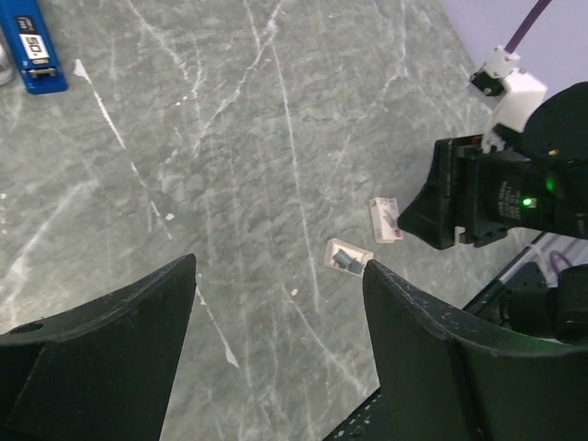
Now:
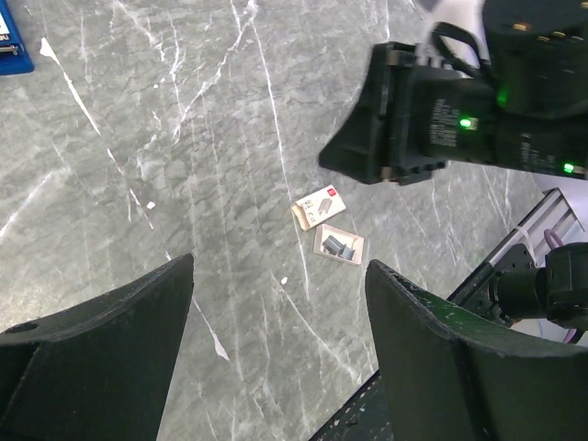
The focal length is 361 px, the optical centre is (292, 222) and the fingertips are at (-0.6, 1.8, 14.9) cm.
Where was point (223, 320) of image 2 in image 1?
[234, 328]
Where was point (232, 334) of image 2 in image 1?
[243, 343]
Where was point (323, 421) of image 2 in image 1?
[328, 431]
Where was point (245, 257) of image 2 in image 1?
[258, 269]
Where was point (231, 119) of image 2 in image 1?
[248, 135]
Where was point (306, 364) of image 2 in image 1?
[313, 374]
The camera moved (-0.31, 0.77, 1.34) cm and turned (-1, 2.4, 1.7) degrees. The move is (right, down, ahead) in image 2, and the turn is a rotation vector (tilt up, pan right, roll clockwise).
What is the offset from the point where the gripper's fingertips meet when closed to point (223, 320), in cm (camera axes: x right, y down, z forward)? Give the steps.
Same point in image 1: (234, 328)
Lens distortion: small
Corrected for the turn = (234, 328) rotated by (1, -2.4, -1.7) degrees = (222, 324)
Shift in y = 324 - 320 = 4 px, too small to triangulate
Estimated depth ≈ 31.8 cm
Right of the camera = (x - centre x) · depth / focal length = (223 - 292) · 31.8 / 361 = -6.1 cm
Down from the camera = (y - centre y) · depth / focal length = (320 - 222) · 31.8 / 361 = 8.6 cm
Offset = (right, down, depth) - fingertips = (-6.1, 8.6, 31.8) - (-0.6, 1.8, 14.9) = (-5.5, 6.8, 16.9) cm
Is that point where the fingertips would close? no
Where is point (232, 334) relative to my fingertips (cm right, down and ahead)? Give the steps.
Same point in image 1: (243, 343)
Lens distortion: small
Corrected for the turn = (243, 343) rotated by (1, -2.4, -1.7) degrees = (231, 338)
Shift in y = 338 - 334 = 4 px, too small to triangulate
Estimated depth ≈ 31.9 cm
Right of the camera = (x - centre x) · depth / focal length = (232 - 292) · 31.9 / 361 = -5.3 cm
Down from the camera = (y - centre y) · depth / focal length = (334 - 222) · 31.9 / 361 = 9.9 cm
Offset = (right, down, depth) - fingertips = (-5.3, 9.9, 31.9) - (-0.6, 1.8, 14.9) = (-4.7, 8.1, 17.0) cm
Is that point where the fingertips would close? no
